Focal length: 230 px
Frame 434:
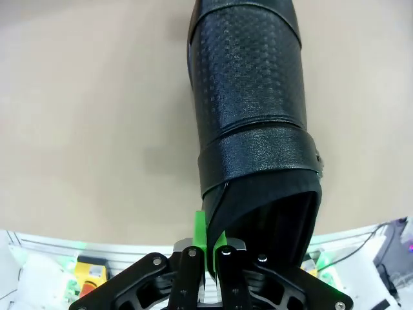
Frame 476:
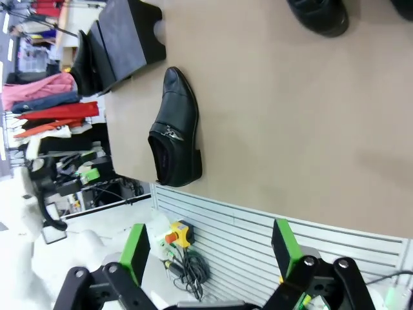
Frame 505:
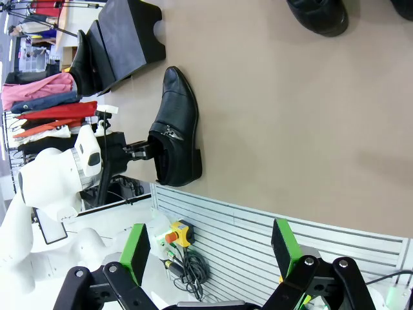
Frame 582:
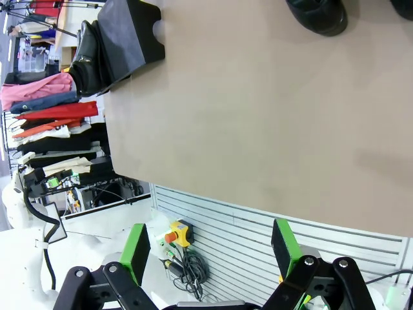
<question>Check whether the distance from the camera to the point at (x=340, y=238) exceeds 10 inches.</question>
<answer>Yes.</answer>
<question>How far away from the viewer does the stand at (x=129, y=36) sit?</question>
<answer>20.7 inches.</answer>
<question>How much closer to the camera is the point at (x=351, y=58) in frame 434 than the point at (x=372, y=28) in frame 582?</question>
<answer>1.1 inches.</answer>
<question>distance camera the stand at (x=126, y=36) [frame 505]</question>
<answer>21.4 inches.</answer>
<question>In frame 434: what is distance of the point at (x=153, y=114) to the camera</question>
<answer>8.1 inches.</answer>
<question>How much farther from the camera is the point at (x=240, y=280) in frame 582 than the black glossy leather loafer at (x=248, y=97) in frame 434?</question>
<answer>23.9 inches.</answer>
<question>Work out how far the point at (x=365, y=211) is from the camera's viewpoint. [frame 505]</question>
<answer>11.0 inches.</answer>
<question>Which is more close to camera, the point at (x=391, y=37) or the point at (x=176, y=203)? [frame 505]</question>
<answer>The point at (x=391, y=37).</answer>
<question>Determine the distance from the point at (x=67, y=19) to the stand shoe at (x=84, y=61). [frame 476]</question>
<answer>108.3 inches.</answer>
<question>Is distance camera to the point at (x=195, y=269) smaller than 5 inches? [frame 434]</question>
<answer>Yes.</answer>
